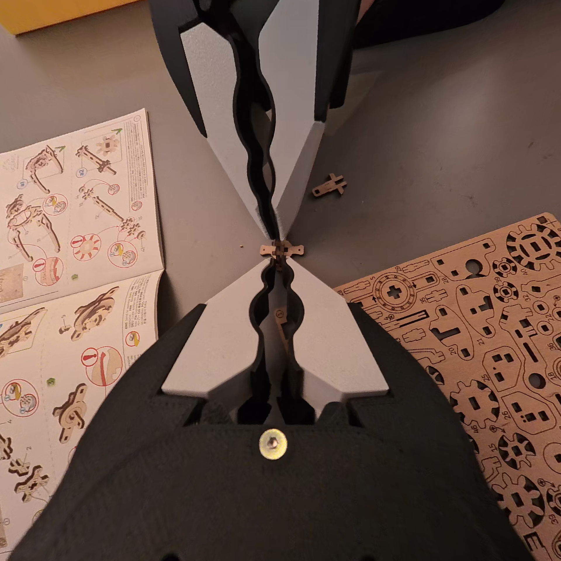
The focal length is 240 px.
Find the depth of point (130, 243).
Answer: Around 17.1cm.
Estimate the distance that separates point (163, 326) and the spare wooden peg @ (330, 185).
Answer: Looks like 14.8cm.
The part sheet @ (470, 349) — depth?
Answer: Estimated at 13.0cm.
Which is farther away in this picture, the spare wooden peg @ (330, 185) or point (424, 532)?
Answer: The spare wooden peg @ (330, 185) is farther.
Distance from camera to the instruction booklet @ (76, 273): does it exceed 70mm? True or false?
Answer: true
